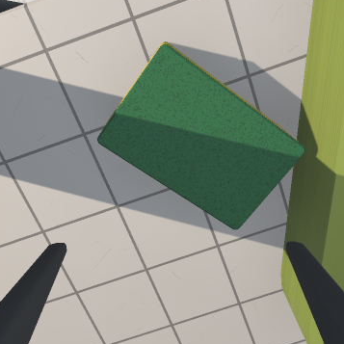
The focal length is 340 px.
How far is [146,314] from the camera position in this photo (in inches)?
10.57

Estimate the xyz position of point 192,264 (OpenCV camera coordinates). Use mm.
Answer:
(14, 65, 252)

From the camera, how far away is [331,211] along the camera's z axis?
17.5cm

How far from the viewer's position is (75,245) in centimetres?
24.3

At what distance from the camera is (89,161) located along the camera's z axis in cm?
21.9

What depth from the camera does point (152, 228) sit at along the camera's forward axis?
0.240 meters

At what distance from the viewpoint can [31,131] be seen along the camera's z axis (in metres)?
0.211

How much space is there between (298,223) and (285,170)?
0.054m

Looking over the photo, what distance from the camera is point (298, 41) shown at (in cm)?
19.2

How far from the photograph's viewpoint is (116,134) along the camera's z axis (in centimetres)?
17.2

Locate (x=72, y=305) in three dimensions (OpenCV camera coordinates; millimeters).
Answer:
(-72, 95, 263)
